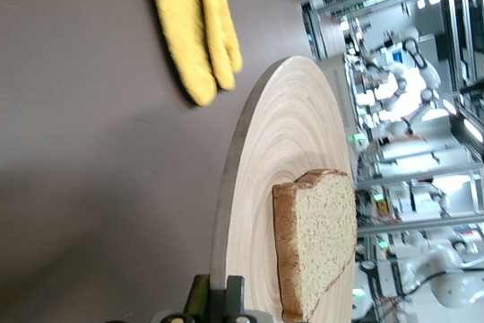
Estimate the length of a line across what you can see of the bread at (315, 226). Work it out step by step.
True span ~ 10.9 cm
Opposite edges: (312, 171), (319, 300)
Span in the image = sqrt((319 - 312)**2 + (300 - 171)**2) = 129 px
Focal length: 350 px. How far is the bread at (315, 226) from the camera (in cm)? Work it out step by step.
Depth = focal length * true span / span in the image = 350 * 10.9 / 129 = 29.6 cm
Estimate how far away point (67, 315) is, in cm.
25.8
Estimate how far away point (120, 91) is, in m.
0.356
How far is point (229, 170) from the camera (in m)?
0.163
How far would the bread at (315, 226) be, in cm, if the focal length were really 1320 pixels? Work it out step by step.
Depth = focal length * true span / span in the image = 1320 * 10.9 / 129 = 111.5 cm
